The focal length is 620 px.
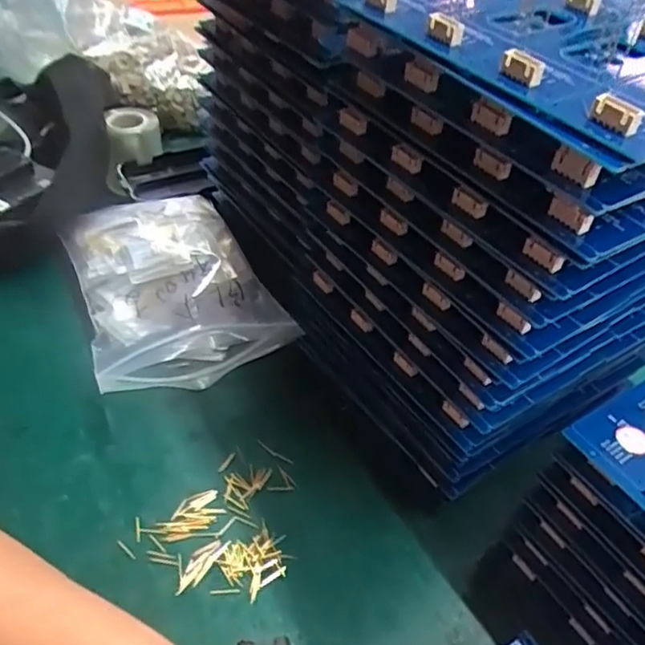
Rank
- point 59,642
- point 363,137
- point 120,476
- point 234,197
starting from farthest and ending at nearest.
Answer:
point 234,197, point 120,476, point 363,137, point 59,642

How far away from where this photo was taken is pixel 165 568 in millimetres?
352

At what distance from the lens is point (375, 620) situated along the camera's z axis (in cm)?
34.0

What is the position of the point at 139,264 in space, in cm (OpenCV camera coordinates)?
(-14.2, -4.5, 48.3)

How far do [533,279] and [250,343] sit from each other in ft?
0.776

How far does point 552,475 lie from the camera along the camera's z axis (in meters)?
0.309

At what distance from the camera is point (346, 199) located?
34.6cm

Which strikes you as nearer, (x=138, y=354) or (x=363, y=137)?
(x=363, y=137)

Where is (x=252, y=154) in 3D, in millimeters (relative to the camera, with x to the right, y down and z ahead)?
(-56, -135, 496)

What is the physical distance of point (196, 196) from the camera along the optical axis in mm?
586

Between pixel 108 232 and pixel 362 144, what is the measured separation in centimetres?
28.6

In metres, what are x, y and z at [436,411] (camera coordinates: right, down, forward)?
(0.062, 0.049, 0.336)

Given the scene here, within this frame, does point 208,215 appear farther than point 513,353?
Yes

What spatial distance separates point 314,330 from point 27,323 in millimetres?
236

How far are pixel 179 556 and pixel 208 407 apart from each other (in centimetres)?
10.6

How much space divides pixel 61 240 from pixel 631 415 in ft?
1.504

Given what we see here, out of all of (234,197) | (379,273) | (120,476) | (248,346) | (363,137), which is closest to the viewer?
(363,137)

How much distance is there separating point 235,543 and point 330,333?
5.79 inches

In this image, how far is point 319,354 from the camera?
0.454m

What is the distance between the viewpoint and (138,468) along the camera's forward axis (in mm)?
397

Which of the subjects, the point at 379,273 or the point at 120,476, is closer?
the point at 379,273

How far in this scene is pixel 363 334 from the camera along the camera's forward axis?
38.3cm

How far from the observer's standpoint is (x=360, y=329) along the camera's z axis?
0.382 metres
